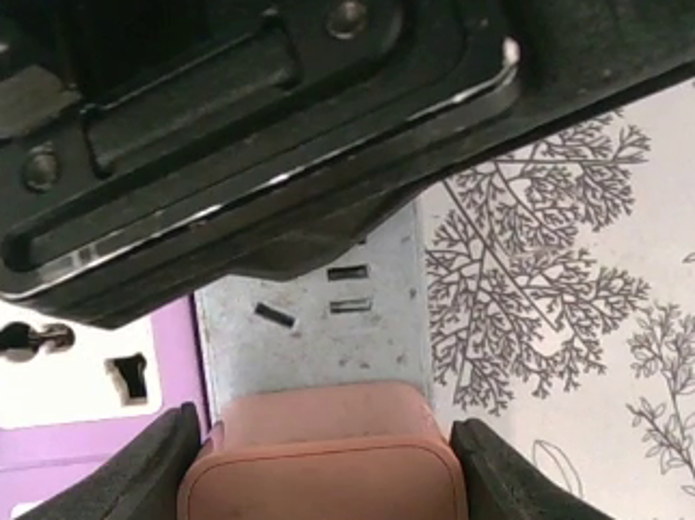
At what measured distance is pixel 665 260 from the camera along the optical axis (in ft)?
0.635

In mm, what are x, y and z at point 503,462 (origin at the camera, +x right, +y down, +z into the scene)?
(21, 28, 115)

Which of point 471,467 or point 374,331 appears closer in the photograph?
point 471,467

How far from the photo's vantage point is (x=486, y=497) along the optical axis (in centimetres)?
10.9

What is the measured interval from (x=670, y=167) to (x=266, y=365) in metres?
0.100

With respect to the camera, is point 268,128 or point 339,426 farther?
point 339,426

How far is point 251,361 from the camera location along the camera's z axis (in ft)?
0.528

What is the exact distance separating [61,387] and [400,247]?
0.231 ft

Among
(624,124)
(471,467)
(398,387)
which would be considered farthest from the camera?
(624,124)

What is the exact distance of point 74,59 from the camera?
73mm

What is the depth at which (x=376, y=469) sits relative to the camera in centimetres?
12.0

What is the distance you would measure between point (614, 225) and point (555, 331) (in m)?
0.027

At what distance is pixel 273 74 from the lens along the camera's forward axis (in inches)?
2.77

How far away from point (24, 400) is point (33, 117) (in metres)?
0.101

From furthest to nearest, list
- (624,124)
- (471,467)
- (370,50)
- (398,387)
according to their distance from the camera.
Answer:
1. (624,124)
2. (398,387)
3. (471,467)
4. (370,50)

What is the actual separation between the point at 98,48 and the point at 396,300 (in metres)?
0.095

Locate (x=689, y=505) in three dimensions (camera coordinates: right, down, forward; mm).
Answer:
(83, 60, 203)

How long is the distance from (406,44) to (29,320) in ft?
0.382

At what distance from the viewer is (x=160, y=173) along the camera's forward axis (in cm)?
7.4

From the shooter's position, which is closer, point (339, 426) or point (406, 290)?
point (339, 426)

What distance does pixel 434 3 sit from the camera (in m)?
0.068

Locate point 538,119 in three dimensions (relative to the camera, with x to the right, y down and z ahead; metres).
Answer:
(0.016, -0.012, 0.073)

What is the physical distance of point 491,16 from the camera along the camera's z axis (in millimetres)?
66
